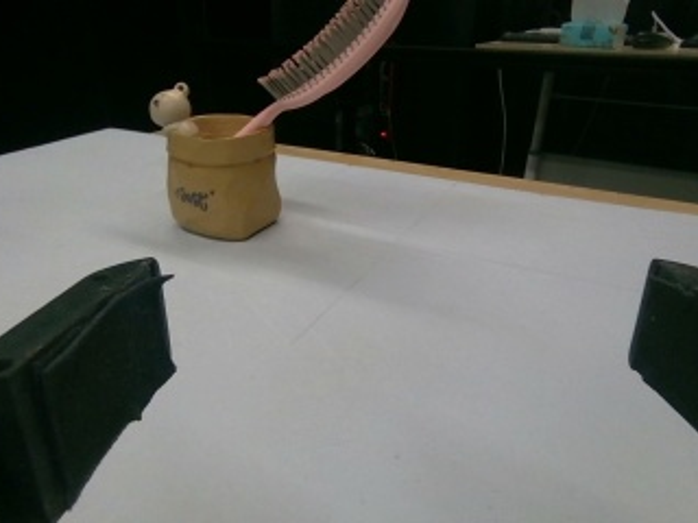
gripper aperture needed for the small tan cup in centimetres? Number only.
7

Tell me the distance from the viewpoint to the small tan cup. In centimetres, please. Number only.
33

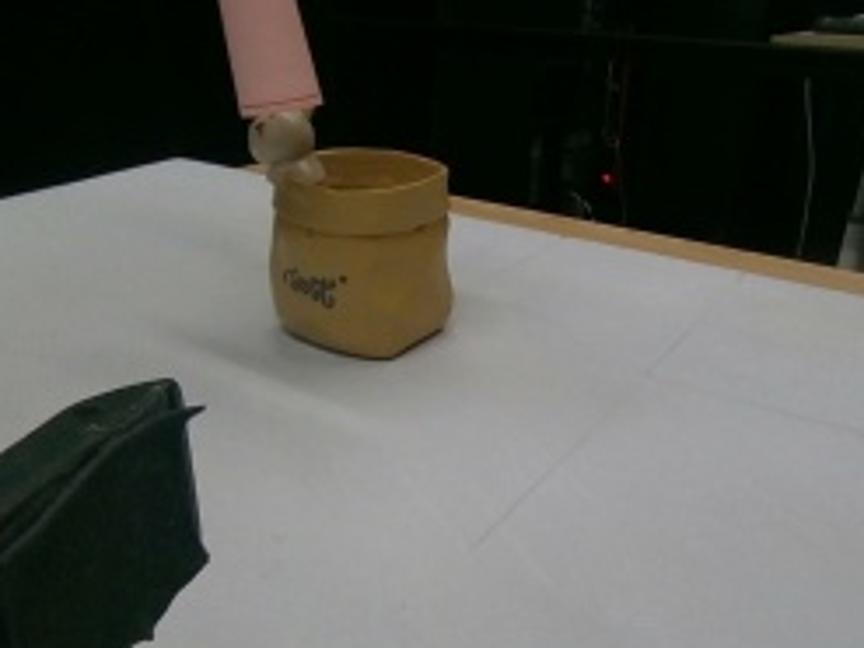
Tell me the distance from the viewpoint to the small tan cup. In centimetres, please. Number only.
32

